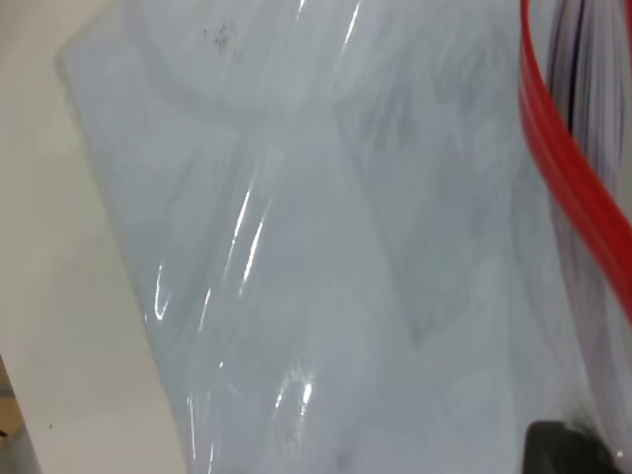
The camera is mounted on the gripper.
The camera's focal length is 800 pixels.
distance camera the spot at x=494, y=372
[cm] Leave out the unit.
24.1
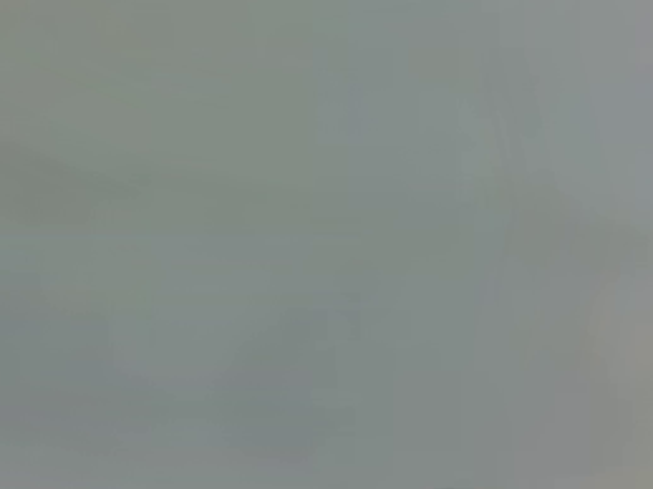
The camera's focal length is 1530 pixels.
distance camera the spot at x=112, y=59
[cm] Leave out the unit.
56.2
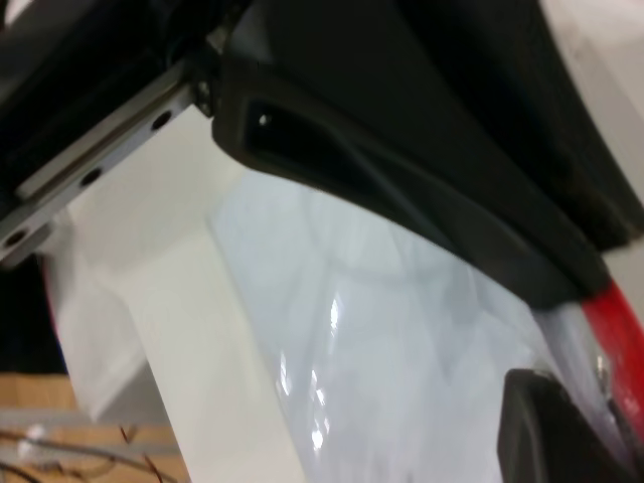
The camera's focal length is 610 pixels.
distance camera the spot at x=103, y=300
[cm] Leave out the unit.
99.3
